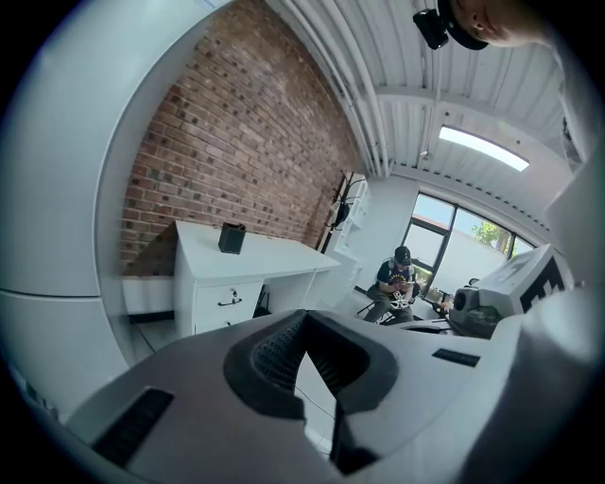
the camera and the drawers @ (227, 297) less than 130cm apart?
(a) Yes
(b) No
a
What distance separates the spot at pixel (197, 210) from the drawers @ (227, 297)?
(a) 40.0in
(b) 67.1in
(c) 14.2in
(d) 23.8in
d
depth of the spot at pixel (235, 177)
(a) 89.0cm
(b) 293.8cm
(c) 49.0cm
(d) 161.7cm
a
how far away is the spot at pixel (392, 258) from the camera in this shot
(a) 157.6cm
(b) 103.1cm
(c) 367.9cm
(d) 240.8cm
a
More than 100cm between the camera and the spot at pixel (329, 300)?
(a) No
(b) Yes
b
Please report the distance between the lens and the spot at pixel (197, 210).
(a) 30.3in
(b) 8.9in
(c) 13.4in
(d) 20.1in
a
